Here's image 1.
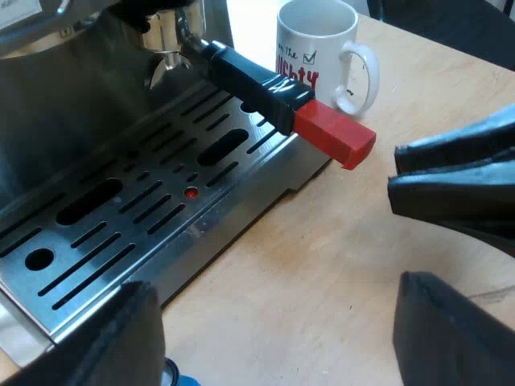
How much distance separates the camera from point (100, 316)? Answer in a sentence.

Point (100, 316) appears at a camera distance of 3.8 in.

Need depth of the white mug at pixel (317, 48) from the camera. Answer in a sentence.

The distance from the camera to the white mug at pixel (317, 48) comes out to 18.4 in.

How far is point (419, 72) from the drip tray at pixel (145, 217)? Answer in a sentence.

The drip tray at pixel (145, 217) lies at a distance from point (419, 72) of about 15.4 in.

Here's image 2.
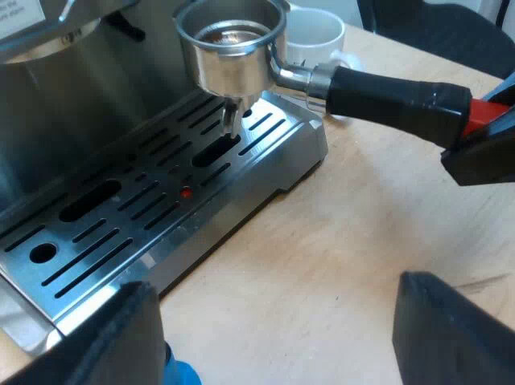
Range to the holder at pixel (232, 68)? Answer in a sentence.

Along the camera's viewing axis, the holder at pixel (232, 68) is 10.3 in out.

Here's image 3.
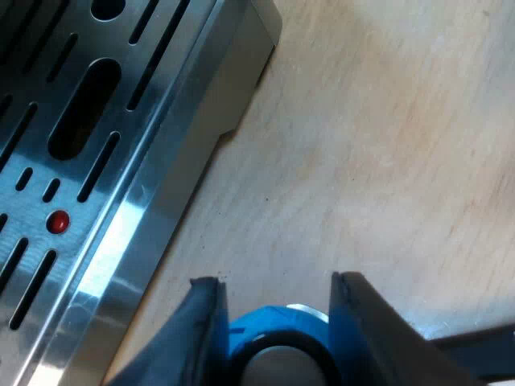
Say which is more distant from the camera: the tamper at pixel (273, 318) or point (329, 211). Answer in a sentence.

Between the tamper at pixel (273, 318) and point (329, 211), the one lying at greater depth is point (329, 211).

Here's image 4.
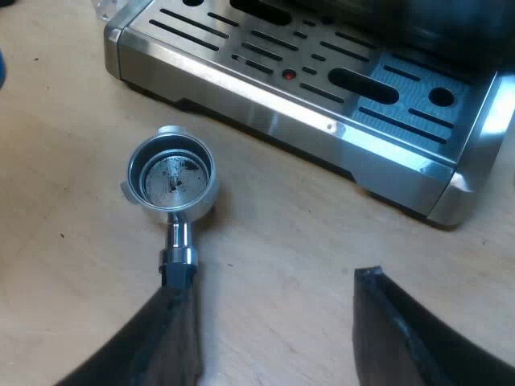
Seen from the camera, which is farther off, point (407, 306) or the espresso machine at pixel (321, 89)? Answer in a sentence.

Out of point (407, 306) and the espresso machine at pixel (321, 89), the one further from the camera is the espresso machine at pixel (321, 89).

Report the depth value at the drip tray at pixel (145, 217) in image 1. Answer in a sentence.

The z-distance from the camera to the drip tray at pixel (145, 217) in image 1 is 14.3 in.

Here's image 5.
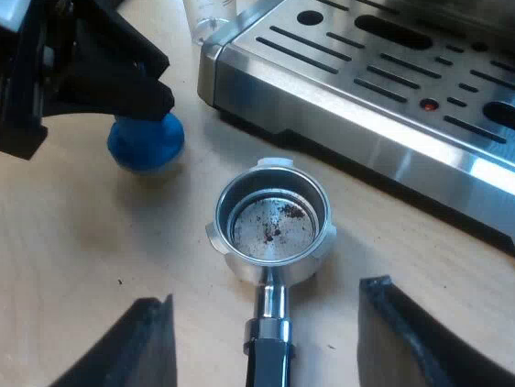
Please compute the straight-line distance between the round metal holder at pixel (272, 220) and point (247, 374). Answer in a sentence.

The Euclidean distance from the round metal holder at pixel (272, 220) to point (247, 374) measures 3.2 in.

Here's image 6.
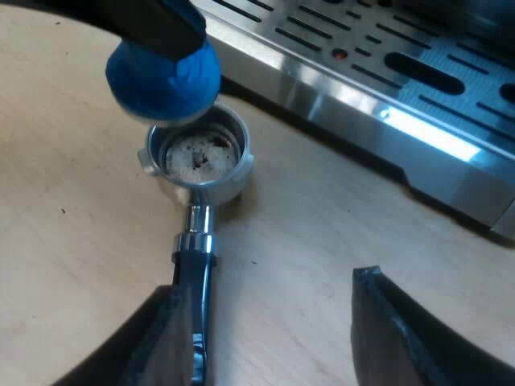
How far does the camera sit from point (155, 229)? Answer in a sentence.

Along the camera's viewing axis, point (155, 229) is 12.6 in out.

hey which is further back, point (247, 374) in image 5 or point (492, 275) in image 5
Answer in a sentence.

Checking point (247, 374) in image 5 against point (492, 275) in image 5, the farther from the camera turns out to be point (492, 275) in image 5.

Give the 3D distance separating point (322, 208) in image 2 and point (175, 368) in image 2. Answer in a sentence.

The 3D distance between point (322, 208) in image 2 and point (175, 368) in image 2 comes to 8.6 in.

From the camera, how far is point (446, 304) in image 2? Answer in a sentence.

Point (446, 304) in image 2 is at a depth of 3.8 in.

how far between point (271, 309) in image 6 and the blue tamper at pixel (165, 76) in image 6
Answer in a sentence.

The direct distance between point (271, 309) in image 6 and the blue tamper at pixel (165, 76) in image 6 works out to 6.0 in.

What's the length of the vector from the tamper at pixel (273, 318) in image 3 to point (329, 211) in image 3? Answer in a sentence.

From the tamper at pixel (273, 318) in image 3 to point (329, 211) in image 3 it is 4.8 in.

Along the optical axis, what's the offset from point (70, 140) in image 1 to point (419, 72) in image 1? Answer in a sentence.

From the viewpoint, point (419, 72) in image 1 is farther than point (70, 140) in image 1 by approximately 8.0 in.

